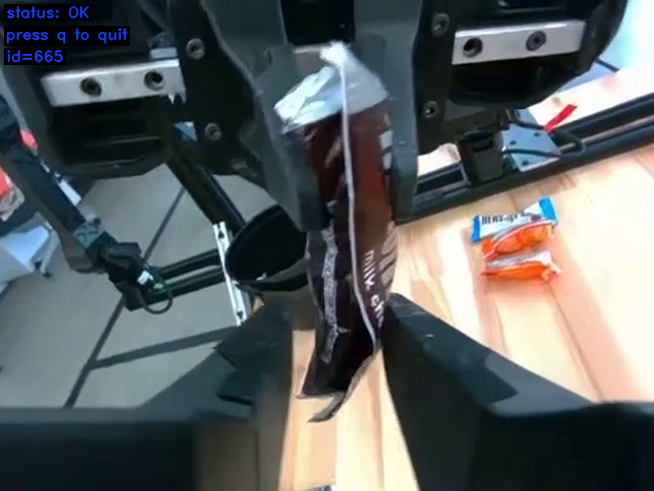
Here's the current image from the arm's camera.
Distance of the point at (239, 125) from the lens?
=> Roughly 13.1 cm from the viewpoint.
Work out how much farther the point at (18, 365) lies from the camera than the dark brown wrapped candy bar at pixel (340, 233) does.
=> Approximately 256.3 cm.
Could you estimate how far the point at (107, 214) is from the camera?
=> Roughly 370.4 cm.
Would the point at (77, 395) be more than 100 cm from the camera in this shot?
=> Yes.
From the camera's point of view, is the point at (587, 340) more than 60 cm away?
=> No.
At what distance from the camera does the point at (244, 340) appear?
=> Roughly 7.9 cm from the viewpoint.
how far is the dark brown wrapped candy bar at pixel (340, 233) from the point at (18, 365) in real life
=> 329.2 cm
